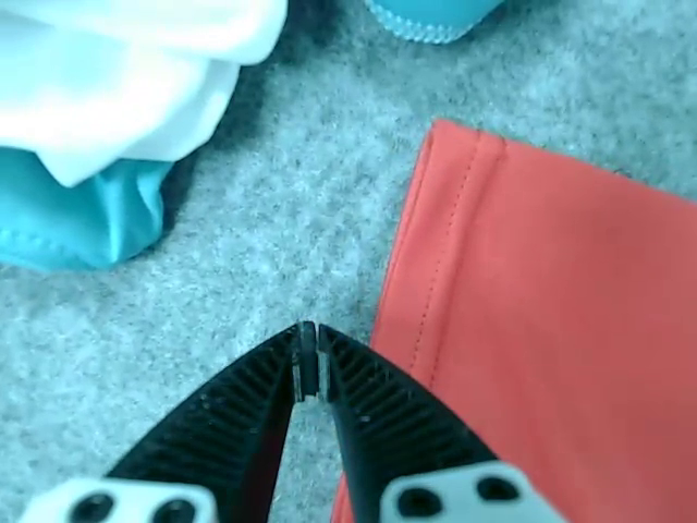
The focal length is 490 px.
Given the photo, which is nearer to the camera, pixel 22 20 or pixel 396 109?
pixel 22 20

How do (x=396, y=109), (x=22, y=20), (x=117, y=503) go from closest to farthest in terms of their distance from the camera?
(x=117, y=503)
(x=22, y=20)
(x=396, y=109)

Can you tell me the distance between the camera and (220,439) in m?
0.088

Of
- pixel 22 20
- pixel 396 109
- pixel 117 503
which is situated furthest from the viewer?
pixel 396 109

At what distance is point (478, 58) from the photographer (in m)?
0.133

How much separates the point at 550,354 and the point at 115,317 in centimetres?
12.2

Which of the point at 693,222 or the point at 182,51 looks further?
the point at 693,222

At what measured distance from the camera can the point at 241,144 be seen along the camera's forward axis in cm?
13.5

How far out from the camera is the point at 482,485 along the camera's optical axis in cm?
7.7

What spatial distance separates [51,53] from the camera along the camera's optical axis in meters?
0.102

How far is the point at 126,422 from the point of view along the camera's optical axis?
5.62 inches

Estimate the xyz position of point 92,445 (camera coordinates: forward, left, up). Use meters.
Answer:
(0.143, 0.070, -0.055)

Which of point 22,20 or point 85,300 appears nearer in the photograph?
point 22,20

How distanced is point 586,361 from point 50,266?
14.1 cm

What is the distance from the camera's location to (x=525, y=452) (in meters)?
0.139

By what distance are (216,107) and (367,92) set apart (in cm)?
4.1

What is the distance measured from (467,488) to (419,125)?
92mm

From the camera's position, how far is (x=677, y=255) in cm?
13.6

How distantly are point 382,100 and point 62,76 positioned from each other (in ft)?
0.250

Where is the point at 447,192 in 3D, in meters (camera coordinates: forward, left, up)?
(0.134, -0.030, 0.017)

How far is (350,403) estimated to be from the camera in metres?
0.098

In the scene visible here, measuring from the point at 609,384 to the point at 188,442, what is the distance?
4.49 inches

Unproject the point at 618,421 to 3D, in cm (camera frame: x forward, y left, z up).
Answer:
(13.9, -7.9, -4.6)
